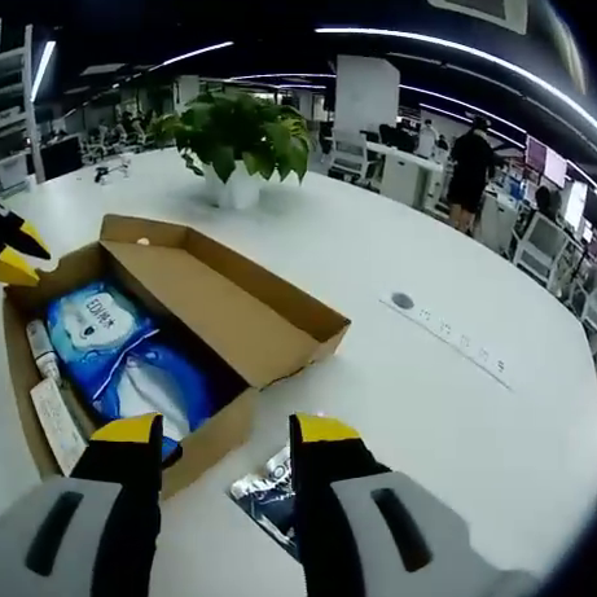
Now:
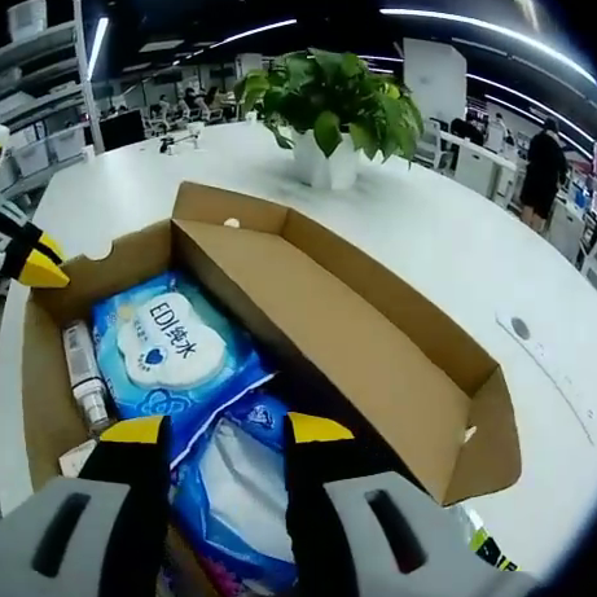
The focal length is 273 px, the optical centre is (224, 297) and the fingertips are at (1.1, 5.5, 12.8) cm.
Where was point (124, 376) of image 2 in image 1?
[70, 346]
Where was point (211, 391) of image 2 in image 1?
[123, 344]
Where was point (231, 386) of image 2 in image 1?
[135, 339]
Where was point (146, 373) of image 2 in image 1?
[84, 341]
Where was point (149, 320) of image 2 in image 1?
[86, 311]
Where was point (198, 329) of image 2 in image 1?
[117, 312]
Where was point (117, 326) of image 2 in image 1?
[63, 317]
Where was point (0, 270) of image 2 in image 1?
out of view
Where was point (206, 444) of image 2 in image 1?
[120, 374]
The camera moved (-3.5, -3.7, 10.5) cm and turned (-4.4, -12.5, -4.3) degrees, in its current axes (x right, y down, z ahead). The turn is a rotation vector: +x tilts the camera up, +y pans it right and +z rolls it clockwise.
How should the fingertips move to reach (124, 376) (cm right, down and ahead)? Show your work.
Same point in image 1: (70, 346)
Lens distortion: large, but it has little effect on this depth
Corrected for the turn = (70, 346) rotated by (4.4, 12.5, 4.3) degrees = (140, 313)
Disparity in y = 313 - 376 = -63 px
Pixels from centre = 313 - 297 = 16 px
Depth = (focal length * move down - pixels from centre * move ahead) / disparity = (273 * (-3.7) - 16 * 10.5) / (-63) = (-1010.1 - 168) / (-63) = -1178.1 / (-63) = 18.7 cm
Right of the camera ~ -7.4 cm
Down from the camera ~ 5.9 cm
Offset = (right, down, depth) - fingertips = (-7.4, 5.9, 18.7) - (1.1, 5.5, 12.8) = (-8.5, 0.4, 5.9) cm
Between the fingers? no
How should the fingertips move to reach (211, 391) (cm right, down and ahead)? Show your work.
Same point in image 1: (123, 344)
Lens distortion: small
Corrected for the turn = (123, 344) rotated by (4.4, 12.5, 4.3) degrees = (185, 316)
Disparity in y = 316 - 391 = -75 px
Pixels from centre = 316 - 297 = 19 px
Depth = (focal length * move down - pixels from centre * move ahead) / disparity = (273 * (-3.7) - 19 * 10.5) / (-75) = (-1010.1 - 199.5) / (-75) = -1209.6 / (-75) = 16.1 cm
Right of the camera ~ -0.9 cm
Down from the camera ~ 5.8 cm
Offset = (right, down, depth) - fingertips = (-0.9, 5.8, 16.1) - (1.1, 5.5, 12.8) = (-2.0, 0.3, 3.3) cm
Between the fingers? no
